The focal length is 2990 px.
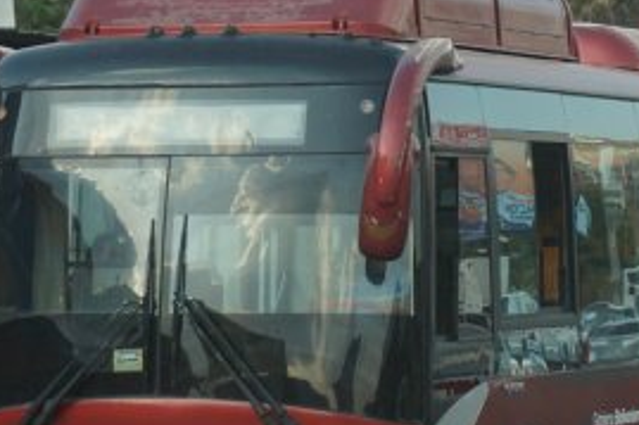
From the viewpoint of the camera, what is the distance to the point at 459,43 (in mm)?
14483

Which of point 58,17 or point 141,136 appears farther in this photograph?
point 58,17

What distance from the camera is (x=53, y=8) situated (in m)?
50.6

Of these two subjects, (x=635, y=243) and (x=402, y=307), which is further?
(x=635, y=243)

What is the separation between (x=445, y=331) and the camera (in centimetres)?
1310

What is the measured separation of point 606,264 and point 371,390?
3.10 meters

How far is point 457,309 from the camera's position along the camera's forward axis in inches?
523

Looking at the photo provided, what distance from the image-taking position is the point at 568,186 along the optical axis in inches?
593

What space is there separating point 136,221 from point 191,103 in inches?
23.6

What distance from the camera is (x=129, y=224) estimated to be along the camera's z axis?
12928 mm

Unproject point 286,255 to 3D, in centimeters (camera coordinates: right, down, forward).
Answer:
(-14, 18, 1275)

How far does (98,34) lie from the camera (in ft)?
45.5

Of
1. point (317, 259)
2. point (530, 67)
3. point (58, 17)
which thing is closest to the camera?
point (317, 259)

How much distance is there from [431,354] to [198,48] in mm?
1742

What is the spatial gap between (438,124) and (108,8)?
172 cm

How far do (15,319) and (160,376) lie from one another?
73cm

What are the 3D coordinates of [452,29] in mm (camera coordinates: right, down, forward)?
(640, -880, 14414)

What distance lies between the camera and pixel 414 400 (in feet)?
41.8

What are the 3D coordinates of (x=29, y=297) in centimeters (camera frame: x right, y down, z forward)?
(-126, 37, 1298)

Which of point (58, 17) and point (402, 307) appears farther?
point (58, 17)

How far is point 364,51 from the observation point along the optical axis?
43.2 feet

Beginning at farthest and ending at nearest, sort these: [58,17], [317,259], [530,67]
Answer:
1. [58,17]
2. [530,67]
3. [317,259]

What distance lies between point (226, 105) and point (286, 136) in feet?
1.03
